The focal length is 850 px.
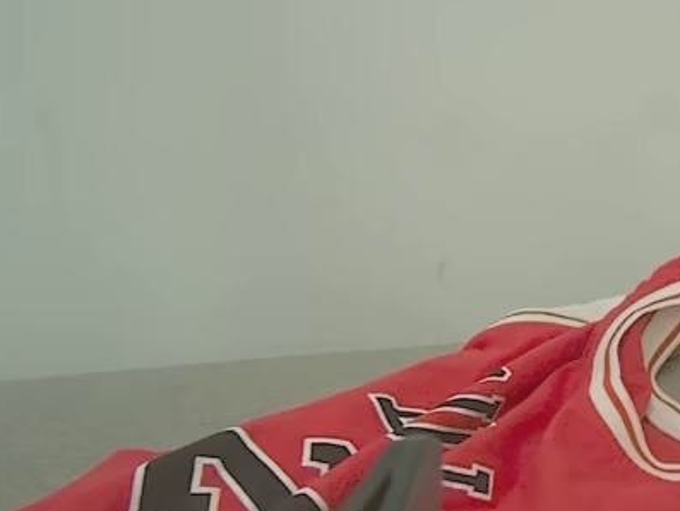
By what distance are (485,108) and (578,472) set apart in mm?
377

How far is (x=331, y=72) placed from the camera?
0.658 meters

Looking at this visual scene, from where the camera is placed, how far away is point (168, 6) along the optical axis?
0.685m

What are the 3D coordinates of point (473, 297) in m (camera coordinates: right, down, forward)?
(0.099, 0.029, 0.668)

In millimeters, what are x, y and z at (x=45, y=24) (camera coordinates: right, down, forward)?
(-191, -153, 720)

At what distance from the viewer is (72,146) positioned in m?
0.739

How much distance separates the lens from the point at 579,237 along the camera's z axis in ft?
2.054

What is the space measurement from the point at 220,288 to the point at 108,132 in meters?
0.131

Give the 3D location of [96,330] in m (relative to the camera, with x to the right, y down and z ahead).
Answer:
(-0.188, 0.065, 0.780)

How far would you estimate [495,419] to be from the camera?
0.345 metres

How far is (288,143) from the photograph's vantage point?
2.239ft

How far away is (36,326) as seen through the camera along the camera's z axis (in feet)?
2.613

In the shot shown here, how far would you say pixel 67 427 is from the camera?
1.619ft

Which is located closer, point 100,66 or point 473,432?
point 473,432

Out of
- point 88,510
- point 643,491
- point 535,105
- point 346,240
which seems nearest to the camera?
point 643,491

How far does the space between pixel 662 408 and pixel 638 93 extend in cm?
30.7

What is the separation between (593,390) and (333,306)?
1.255 feet

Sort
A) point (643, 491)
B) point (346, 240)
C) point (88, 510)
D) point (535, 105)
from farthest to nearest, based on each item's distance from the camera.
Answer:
point (346, 240)
point (535, 105)
point (88, 510)
point (643, 491)

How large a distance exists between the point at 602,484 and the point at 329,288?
42.7 cm

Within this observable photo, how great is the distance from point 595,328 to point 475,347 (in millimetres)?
64

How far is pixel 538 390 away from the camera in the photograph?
358 mm

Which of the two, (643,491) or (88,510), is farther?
(88,510)
